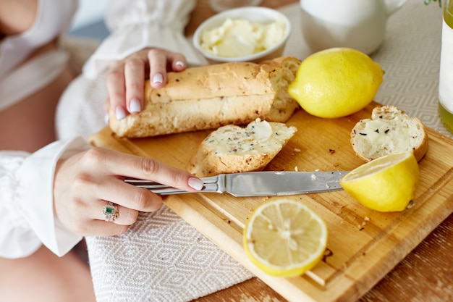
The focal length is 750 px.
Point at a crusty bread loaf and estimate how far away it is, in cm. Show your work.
Pixel: (214, 98)
Edges: (110, 122), (292, 80)
Size in the image = √((292 − 110)² + (122 − 80)²) = 187 px
Real size ≈ 17.8 cm
Distance from the camera = focal length × real size / size in the image = 750 × 17.8 / 187 = 71.4 cm
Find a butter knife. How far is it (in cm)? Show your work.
Pixel: (259, 184)
Edges: (126, 182), (348, 171)
Size in the image = √((348 − 126)² + (182 − 171)²) = 222 px
Real size ≈ 18.8 cm
Distance from the camera = focal length × real size / size in the image = 750 × 18.8 / 222 = 63.5 cm
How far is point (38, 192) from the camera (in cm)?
69.6
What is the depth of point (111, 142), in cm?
73.8
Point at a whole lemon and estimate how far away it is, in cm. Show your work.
Pixel: (336, 82)
Edges: (288, 92), (383, 72)
Size in the image = √((383 − 288)² + (92 − 72)²) = 97 px
Real size ≈ 8.7 cm
Distance from the camera = focal length × real size / size in the image = 750 × 8.7 / 97 = 67.3 cm
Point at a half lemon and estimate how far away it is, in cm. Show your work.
Pixel: (284, 237)
Edges: (244, 231), (326, 243)
Size in the image = √((326 − 244)² + (243 − 231)²) = 83 px
Real size ≈ 6.3 cm
Distance from the camera = focal length × real size / size in the image = 750 × 6.3 / 83 = 56.9 cm
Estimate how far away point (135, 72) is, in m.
0.74
